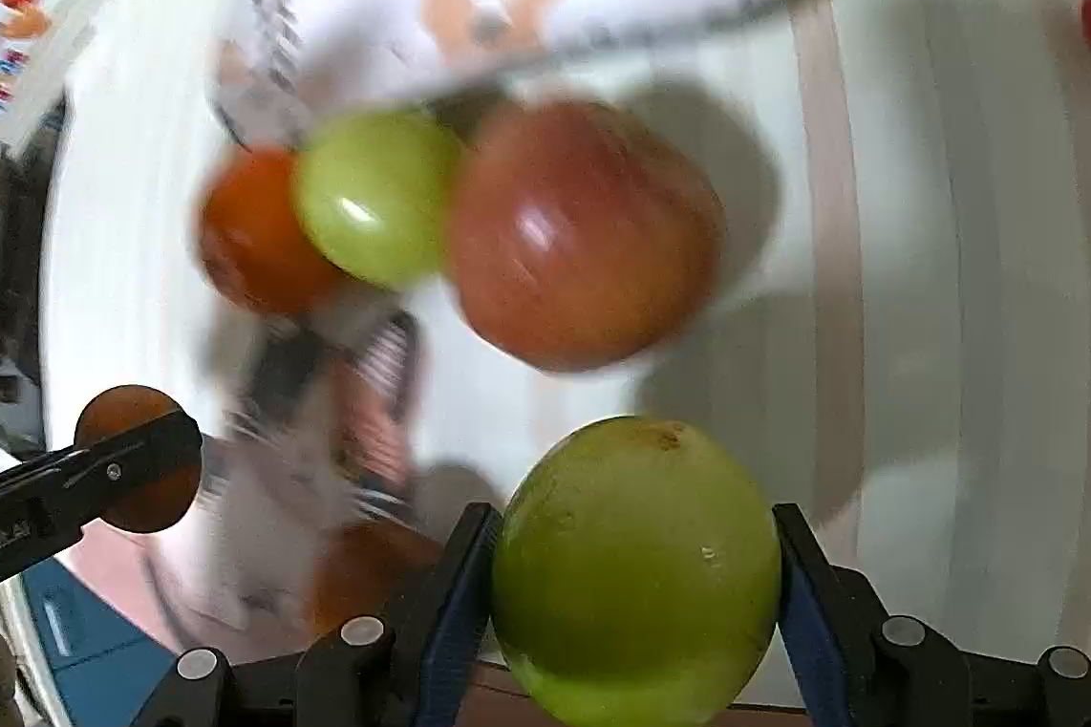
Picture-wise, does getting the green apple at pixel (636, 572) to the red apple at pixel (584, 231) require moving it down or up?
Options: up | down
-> up
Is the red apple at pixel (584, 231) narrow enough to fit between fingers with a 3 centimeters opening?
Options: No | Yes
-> No
